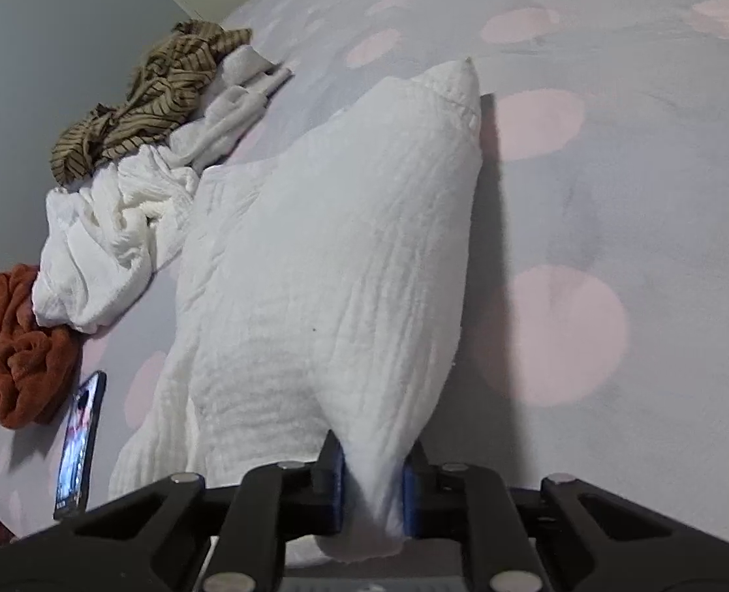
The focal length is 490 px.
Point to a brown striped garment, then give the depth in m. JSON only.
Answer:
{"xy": [155, 92], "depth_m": 0.548}

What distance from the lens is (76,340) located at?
0.529m

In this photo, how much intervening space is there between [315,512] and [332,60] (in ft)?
1.812

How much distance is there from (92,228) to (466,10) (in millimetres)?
480

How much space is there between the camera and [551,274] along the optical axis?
21.4cm

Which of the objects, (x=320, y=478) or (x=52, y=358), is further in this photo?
(x=52, y=358)

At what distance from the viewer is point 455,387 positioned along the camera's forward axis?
0.213 metres

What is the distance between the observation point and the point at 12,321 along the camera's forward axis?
0.551 m

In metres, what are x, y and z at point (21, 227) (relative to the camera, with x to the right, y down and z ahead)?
(-1.277, -0.277, 1.488)

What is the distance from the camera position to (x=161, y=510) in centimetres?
7.0

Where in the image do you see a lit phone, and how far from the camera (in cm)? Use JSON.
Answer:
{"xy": [79, 444], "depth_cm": 39.9}

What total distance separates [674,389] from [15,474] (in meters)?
0.737

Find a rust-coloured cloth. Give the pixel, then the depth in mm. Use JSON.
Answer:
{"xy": [3, 345], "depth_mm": 519}

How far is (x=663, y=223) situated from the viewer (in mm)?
191

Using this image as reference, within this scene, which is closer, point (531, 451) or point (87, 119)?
point (531, 451)

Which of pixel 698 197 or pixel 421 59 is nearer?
pixel 698 197

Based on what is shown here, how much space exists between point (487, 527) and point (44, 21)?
2.485 metres

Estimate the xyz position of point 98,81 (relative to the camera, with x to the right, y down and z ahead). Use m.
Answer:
(-1.206, -0.992, 1.842)

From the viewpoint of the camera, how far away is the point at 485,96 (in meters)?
0.318

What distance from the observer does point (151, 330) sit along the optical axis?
1.401ft
